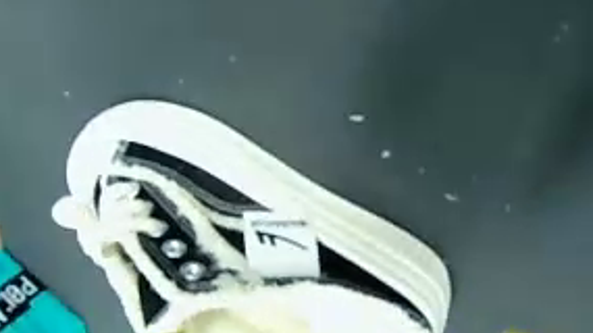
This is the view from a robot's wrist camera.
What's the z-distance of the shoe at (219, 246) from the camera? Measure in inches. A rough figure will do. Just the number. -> 8
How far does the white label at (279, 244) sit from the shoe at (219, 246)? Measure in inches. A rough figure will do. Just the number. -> 1
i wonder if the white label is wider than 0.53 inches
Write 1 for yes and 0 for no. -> 1
